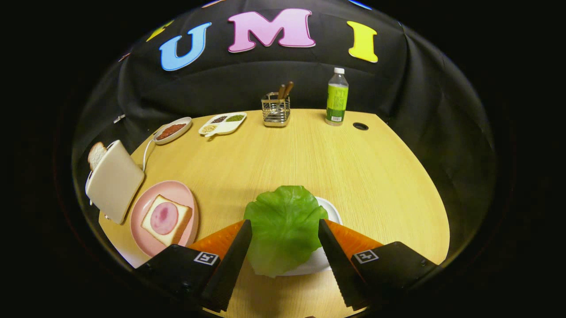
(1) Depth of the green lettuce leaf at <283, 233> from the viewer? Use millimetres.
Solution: It's about 143 mm away.
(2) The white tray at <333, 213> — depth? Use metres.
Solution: Maybe 0.189 m.
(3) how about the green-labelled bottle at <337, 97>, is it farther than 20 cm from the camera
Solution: yes
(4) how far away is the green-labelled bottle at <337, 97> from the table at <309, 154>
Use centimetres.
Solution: About 21.2 cm apart.
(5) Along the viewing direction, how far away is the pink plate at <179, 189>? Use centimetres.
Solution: Depth: 23.3 cm.
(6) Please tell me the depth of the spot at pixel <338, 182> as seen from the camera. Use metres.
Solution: Maybe 0.256 m.
